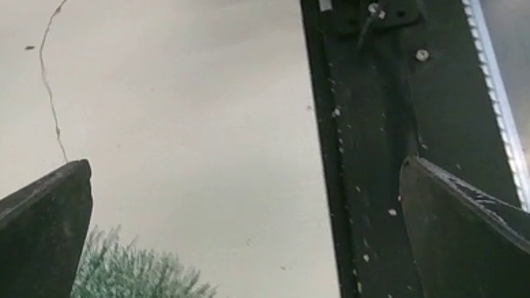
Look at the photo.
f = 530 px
Distance from the claw tips to the black rail at [390, 187] is estimated at 11in.
